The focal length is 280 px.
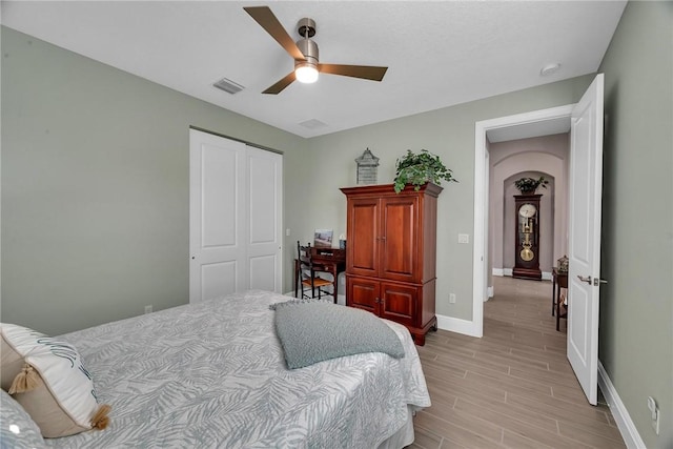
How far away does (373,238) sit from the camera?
3.24 m

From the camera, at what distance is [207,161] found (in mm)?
3305

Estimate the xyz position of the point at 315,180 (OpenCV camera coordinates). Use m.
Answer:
(-0.33, -0.72, 4.57)

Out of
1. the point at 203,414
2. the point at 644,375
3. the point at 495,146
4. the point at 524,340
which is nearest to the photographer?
the point at 203,414

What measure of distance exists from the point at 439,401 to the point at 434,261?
1.64 m

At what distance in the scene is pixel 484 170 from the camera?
10.6 feet

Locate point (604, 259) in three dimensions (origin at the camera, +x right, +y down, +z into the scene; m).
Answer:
(2.07, 0.27, 2.16)

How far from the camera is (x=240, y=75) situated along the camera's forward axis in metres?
2.65

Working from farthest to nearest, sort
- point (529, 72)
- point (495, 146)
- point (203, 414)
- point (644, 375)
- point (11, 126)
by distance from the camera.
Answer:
point (495, 146), point (529, 72), point (11, 126), point (644, 375), point (203, 414)

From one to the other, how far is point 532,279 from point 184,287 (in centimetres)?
673

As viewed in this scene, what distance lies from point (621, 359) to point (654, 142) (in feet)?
4.46

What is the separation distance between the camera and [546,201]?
621 centimetres

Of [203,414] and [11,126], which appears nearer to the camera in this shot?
[203,414]

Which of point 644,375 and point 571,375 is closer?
point 644,375

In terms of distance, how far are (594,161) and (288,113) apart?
306cm

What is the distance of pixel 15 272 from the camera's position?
6.69 ft

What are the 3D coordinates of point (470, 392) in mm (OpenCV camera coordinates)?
(1015, 1274, 2121)

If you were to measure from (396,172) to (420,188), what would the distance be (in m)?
0.79

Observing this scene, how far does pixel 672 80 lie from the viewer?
1.26 metres

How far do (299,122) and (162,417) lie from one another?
3620mm

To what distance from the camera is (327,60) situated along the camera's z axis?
7.77 ft

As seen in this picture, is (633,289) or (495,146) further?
(495,146)

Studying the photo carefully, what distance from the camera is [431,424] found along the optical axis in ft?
5.90
